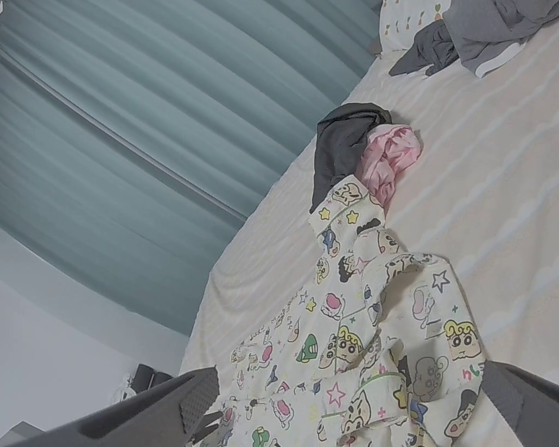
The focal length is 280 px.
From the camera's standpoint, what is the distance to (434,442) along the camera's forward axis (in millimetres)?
163

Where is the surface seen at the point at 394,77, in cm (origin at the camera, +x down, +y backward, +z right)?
(-46.1, -76.4, 33.8)

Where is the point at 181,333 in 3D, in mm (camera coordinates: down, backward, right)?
(1104, -2765, -1031)

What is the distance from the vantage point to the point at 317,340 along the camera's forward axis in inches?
16.41

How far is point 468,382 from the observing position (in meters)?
0.175

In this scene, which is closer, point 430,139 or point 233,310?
point 430,139

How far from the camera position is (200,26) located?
1.380 meters

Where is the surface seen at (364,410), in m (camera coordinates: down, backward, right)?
(0.160, -0.204, 0.066)

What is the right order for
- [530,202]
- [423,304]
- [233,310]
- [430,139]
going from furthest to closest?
[233,310] → [430,139] → [423,304] → [530,202]

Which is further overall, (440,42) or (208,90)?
(208,90)

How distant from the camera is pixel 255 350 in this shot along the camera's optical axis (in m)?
0.599

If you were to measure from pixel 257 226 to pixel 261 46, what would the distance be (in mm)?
979

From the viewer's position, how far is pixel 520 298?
0.592 feet

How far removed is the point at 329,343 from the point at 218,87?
1.565 meters

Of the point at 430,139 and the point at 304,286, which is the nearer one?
the point at 430,139

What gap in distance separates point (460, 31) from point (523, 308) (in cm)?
52.0

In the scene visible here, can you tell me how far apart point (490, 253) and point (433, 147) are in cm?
25.3

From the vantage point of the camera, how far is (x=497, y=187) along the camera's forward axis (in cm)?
25.9

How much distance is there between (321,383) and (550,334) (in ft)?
0.831

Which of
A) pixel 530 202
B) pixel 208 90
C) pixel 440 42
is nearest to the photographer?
pixel 530 202

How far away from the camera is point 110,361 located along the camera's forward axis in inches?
89.59

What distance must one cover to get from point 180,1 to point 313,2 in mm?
732

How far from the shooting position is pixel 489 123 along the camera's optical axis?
1.044 feet
